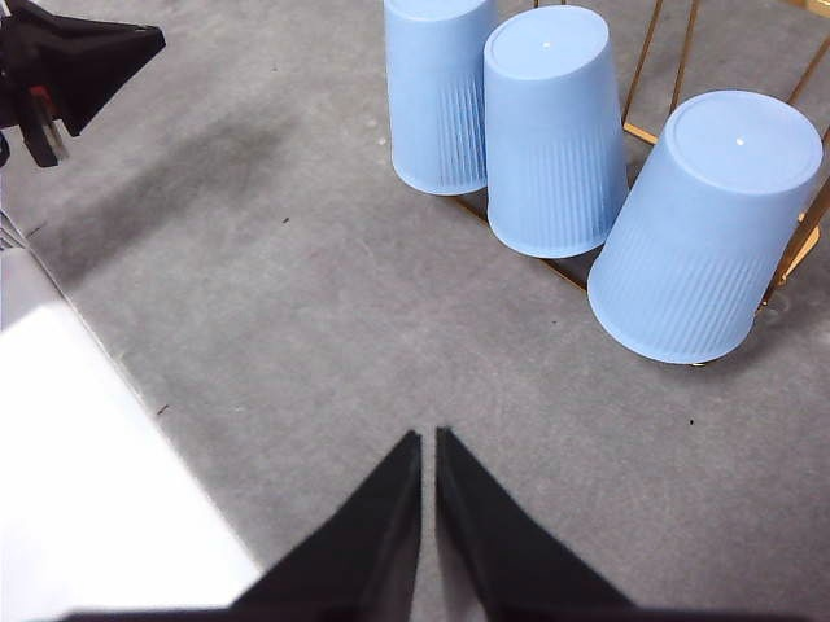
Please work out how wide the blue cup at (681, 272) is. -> Probably around 6.3 cm.
